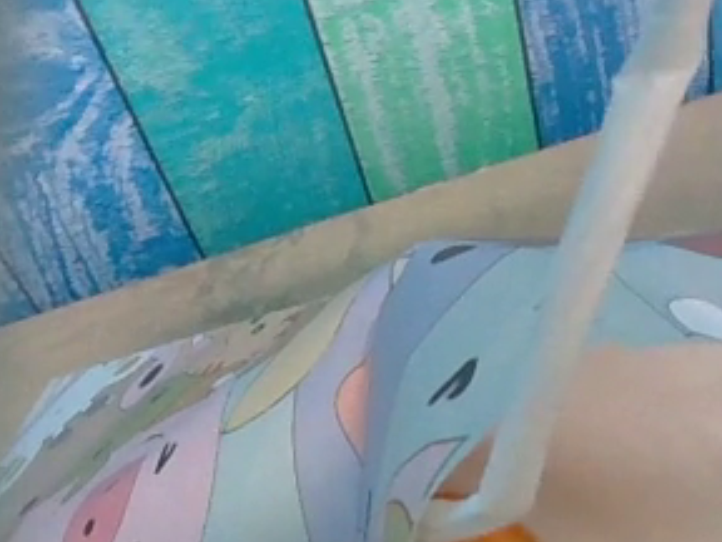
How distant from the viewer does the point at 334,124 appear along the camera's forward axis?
0.491 meters

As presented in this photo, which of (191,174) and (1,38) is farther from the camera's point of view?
(191,174)

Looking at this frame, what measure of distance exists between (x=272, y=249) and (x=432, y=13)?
141 mm

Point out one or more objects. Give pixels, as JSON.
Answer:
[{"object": "flat white handle", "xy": [643, 109]}]

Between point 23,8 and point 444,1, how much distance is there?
189mm

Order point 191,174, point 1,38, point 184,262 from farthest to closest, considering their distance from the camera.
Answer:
point 184,262 → point 191,174 → point 1,38

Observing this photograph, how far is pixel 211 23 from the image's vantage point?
0.446 m

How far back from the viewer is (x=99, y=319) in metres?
0.497

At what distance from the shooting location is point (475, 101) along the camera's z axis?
498 millimetres

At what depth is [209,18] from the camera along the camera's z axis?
44.4 cm

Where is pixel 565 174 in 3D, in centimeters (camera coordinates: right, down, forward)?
(10.1, -4.8, 48.6)

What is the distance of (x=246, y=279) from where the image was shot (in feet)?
1.604

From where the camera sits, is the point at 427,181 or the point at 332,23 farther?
the point at 427,181

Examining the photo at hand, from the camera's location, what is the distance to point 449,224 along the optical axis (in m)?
0.479

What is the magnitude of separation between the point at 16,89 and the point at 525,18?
9.49 inches

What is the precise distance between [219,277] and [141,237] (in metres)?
0.052

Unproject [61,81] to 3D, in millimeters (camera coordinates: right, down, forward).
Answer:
(-138, -87, 452)

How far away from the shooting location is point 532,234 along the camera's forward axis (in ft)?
1.517
